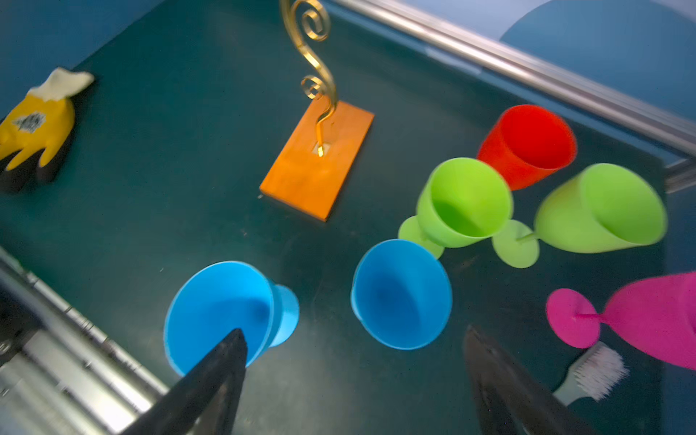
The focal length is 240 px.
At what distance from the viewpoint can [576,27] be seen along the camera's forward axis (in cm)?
40.5

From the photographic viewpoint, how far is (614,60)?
0.41 m

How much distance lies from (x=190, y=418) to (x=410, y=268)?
0.730 ft

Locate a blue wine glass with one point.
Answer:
(401,294)

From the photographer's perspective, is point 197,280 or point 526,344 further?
point 526,344

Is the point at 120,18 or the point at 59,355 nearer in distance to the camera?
the point at 59,355

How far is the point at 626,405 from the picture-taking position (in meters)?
0.33

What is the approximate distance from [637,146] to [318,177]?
633 mm

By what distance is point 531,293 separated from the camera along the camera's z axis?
14.90 inches

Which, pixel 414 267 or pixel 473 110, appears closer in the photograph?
pixel 414 267

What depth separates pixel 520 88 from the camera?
49.9 centimetres

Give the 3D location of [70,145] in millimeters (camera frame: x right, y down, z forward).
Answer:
(-507, -98, 442)

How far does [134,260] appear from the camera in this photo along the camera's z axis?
1.227ft

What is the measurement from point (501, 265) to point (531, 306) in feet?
0.22

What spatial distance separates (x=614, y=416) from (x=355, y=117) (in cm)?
55.8

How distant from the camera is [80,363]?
1.061 ft

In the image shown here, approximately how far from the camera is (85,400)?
12.20 inches

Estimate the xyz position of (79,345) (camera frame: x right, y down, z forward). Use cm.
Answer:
(-36.5, 18.0, 33.1)
